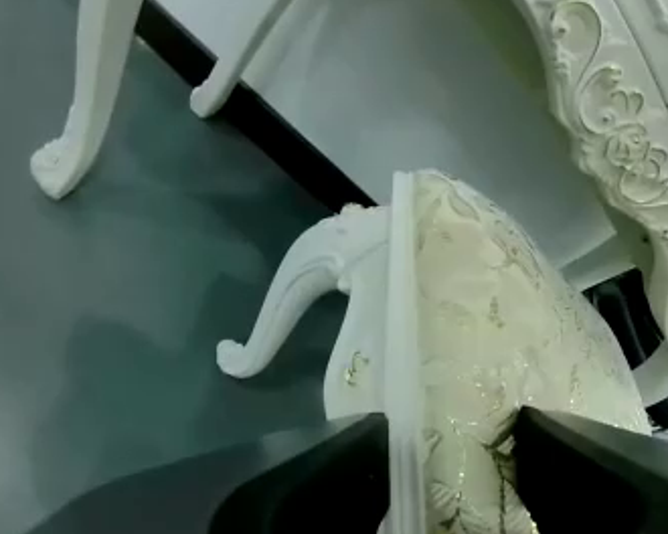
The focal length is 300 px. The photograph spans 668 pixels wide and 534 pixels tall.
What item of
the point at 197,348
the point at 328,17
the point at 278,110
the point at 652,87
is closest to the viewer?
the point at 652,87

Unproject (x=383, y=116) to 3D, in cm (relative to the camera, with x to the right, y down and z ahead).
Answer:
(9.7, -35.0, 67.1)

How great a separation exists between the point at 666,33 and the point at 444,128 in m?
0.525

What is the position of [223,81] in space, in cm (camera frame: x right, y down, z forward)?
(-26.5, -39.4, 64.7)

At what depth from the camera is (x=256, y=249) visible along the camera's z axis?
0.603 m

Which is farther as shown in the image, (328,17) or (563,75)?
(328,17)

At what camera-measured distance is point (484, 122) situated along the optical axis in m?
0.586

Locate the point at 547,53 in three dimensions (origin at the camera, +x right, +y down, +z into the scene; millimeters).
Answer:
(168, -193, 188)

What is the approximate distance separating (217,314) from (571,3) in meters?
0.589

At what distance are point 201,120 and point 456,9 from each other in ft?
1.903

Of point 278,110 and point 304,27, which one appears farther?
point 278,110

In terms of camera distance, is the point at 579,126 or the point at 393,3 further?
the point at 393,3

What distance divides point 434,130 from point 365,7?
308 millimetres

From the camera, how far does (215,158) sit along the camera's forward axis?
2.113ft

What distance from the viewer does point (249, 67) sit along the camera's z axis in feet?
2.306

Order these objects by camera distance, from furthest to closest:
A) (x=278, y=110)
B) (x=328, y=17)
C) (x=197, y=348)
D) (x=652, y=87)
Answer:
(x=278, y=110) > (x=328, y=17) > (x=197, y=348) > (x=652, y=87)

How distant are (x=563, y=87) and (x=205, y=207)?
0.580 m

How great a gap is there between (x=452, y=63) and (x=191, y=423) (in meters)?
0.776

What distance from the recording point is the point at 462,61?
0.528 metres

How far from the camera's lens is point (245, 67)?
651 millimetres

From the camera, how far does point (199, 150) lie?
0.630m

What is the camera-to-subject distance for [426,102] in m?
0.614

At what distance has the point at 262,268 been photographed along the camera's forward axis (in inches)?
23.22
